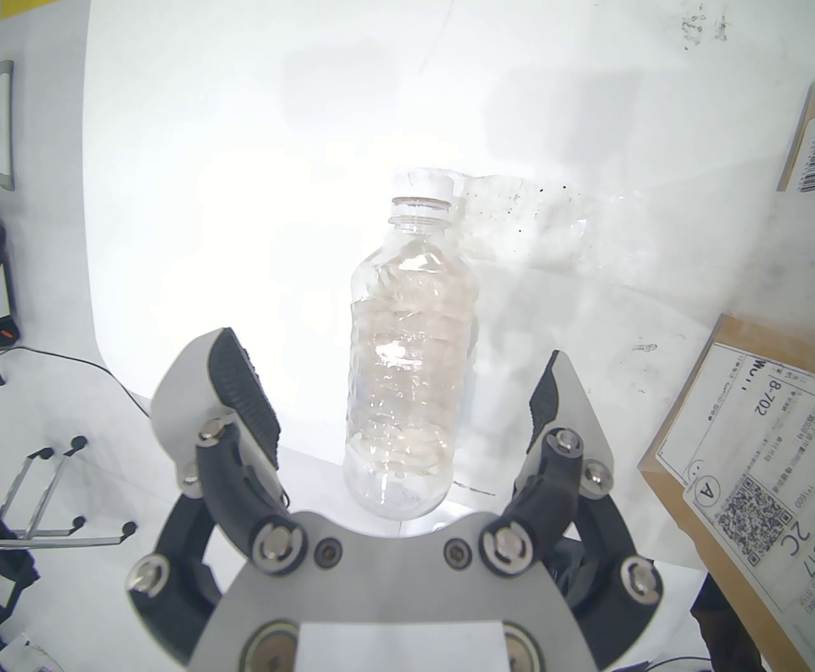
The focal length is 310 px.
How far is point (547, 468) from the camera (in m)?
0.078
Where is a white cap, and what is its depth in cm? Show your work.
Pixel: (417, 182)
Edge pixels: (393, 181), (453, 187)
Size in the image = √((453 - 393)² + (187 - 181)²) = 60 px
Physical size ≈ 2.8 cm
Depth = focal length × physical size / size in the image = 310 × 2.8 / 60 = 14.5 cm
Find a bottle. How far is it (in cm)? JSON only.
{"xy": [414, 293], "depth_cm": 14.0}
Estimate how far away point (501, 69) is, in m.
0.152
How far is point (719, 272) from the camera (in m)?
0.153
